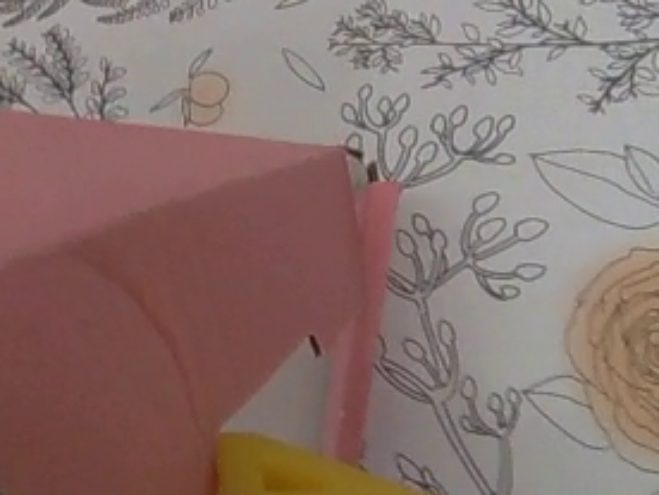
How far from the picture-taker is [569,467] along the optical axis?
17.5cm

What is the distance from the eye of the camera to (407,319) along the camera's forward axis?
18.6 centimetres

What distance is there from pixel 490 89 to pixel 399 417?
0.07 metres

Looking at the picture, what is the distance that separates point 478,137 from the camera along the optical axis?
0.642 feet

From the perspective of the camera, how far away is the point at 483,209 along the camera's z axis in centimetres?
19.1

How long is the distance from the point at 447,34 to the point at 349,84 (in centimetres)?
2.4

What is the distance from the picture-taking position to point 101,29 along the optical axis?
21.6cm

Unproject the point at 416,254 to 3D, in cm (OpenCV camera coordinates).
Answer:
(1.6, 0.1, 19.0)

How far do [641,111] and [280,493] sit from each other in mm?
138

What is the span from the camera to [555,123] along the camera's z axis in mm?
195

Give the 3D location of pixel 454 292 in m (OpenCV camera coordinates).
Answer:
(0.023, 0.008, 0.187)

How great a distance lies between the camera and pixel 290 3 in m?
0.21

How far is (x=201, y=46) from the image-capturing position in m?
0.21

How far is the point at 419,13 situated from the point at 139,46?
0.07m

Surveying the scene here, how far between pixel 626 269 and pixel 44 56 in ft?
0.45

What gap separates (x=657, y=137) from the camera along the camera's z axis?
0.627ft

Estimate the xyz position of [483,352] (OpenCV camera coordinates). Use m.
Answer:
(0.028, 0.019, 0.182)
